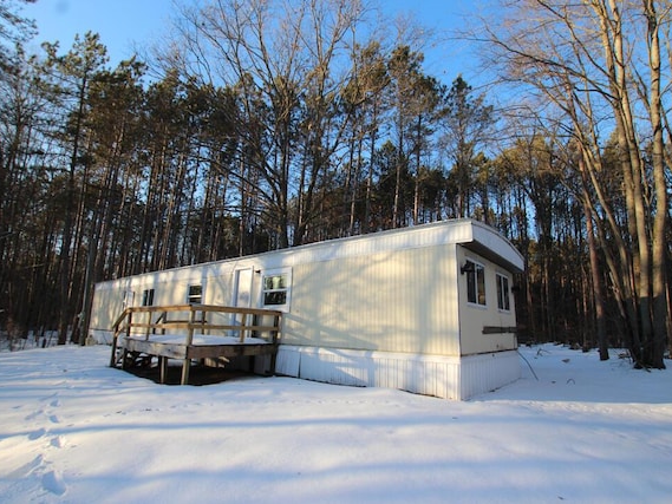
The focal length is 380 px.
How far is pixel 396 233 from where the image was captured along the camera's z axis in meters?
6.98

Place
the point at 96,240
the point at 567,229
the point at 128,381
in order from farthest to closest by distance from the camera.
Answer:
1. the point at 567,229
2. the point at 96,240
3. the point at 128,381

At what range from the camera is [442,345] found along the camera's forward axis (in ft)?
19.9

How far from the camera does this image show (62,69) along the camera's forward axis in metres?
16.0

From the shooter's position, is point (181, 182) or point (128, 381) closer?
point (128, 381)

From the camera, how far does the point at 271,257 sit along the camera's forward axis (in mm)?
9071

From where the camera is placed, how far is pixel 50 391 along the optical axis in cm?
596

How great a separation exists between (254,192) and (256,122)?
2812 millimetres

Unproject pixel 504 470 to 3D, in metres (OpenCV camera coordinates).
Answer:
(1.30, 1.68, 2.89)

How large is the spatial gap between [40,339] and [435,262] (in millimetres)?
24113

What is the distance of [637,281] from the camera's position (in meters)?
10.2

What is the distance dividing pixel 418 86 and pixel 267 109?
21.1 ft

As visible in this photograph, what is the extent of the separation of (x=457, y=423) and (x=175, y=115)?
14.2 metres

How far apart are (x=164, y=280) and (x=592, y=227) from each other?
14.5 meters

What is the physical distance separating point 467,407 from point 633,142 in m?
8.90

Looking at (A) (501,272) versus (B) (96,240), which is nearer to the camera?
(A) (501,272)

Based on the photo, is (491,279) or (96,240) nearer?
(491,279)

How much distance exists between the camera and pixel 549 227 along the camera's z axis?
24.0 meters

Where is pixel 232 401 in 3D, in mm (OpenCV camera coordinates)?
(-1390, 2014, 5190)

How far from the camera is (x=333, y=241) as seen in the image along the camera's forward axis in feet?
25.8

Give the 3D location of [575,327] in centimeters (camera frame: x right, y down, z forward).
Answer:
(1507, 475, 2356)

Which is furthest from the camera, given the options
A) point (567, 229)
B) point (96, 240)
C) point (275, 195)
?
point (567, 229)

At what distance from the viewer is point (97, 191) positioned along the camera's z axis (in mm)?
19835
